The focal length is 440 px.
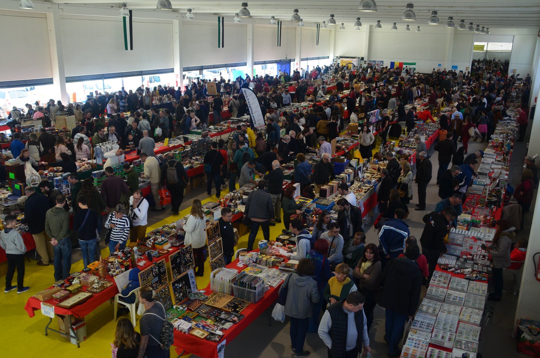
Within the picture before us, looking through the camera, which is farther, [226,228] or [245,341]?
[226,228]

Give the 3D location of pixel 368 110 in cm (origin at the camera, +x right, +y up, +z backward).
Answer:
(367, 254, -1625)

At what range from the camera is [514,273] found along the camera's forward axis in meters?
6.88

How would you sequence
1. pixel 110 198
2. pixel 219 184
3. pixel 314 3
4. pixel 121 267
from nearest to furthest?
pixel 121 267, pixel 110 198, pixel 219 184, pixel 314 3

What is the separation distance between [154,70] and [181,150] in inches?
427

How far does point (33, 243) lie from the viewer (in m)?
7.25

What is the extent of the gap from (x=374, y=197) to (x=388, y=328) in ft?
13.5

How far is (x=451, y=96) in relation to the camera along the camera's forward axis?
68.9 feet

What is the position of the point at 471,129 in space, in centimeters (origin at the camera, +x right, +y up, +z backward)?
(578, 142, -1255)

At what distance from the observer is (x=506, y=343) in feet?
18.2

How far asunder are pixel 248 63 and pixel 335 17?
842 centimetres

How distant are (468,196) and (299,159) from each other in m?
3.49

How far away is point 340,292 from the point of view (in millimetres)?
4547

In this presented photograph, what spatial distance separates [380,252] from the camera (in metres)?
5.85

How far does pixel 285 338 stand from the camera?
5.54 meters

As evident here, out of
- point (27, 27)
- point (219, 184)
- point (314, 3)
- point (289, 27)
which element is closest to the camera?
point (219, 184)

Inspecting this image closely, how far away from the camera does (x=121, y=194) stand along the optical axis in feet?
26.1

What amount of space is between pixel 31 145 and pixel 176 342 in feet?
24.0

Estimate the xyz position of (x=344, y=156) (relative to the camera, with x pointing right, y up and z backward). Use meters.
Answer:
(2.01, 0.59, -11.81)

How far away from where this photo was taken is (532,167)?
360 inches

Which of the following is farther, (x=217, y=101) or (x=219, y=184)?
(x=217, y=101)

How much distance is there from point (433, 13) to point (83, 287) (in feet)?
31.0

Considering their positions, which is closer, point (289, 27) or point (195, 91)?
point (195, 91)
